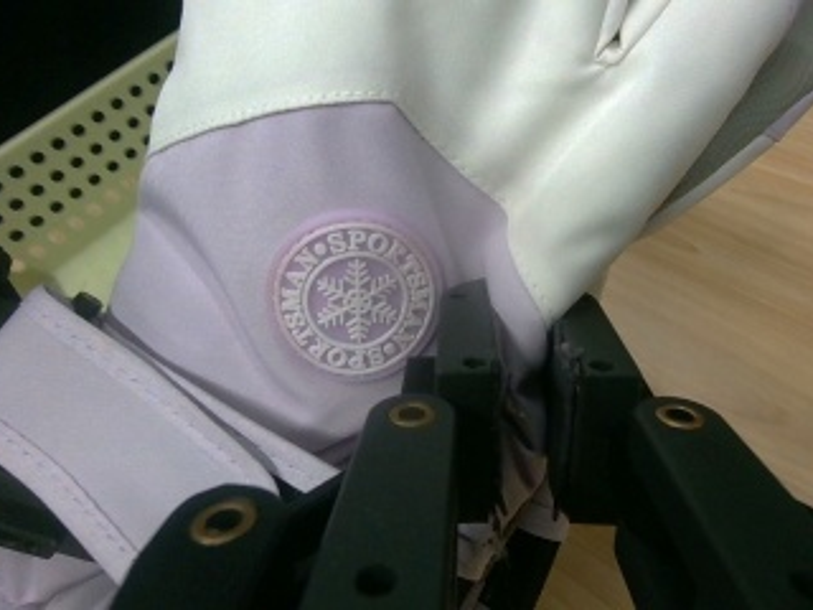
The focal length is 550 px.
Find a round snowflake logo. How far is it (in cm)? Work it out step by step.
Location: (354, 285)
Opposite edges: (273, 298), (435, 298)
Apparent span = 435 - 273 = 162 px
Real span ≈ 2.5 cm
Depth = focal length × real span / apparent span = 550 × 2.5 / 162 = 8.5 cm
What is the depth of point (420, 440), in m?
0.065
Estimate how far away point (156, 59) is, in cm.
37.6
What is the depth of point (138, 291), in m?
0.087
